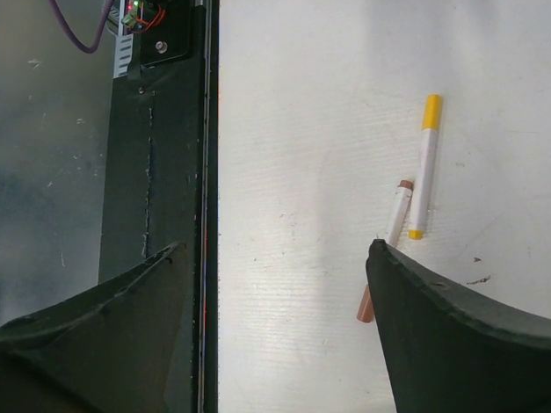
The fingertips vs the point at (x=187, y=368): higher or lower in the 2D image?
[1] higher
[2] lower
[1]
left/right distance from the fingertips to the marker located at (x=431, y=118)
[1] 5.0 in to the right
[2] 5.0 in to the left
[1]
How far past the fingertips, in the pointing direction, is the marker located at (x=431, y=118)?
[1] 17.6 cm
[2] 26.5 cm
[1]
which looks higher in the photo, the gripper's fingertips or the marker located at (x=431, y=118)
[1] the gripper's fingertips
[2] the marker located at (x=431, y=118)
[2]
